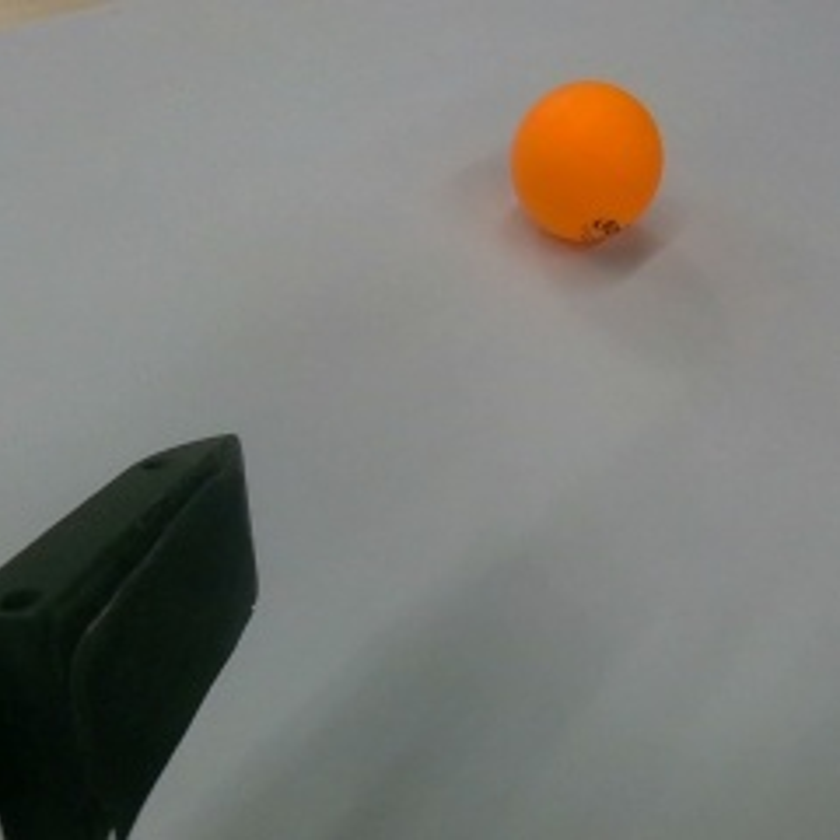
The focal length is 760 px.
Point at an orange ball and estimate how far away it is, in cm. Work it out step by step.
Pixel: (586, 148)
Edges: (531, 216), (640, 107)
Span in the image = √((640 − 531)² + (216 − 107)²) = 154 px
Physical span ≈ 3.8 cm
Depth = focal length × physical span ÷ span in the image = 760 × 3.8 ÷ 154 = 18.8 cm
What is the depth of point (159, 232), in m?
0.197
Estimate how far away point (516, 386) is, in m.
0.179
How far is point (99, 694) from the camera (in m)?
0.063
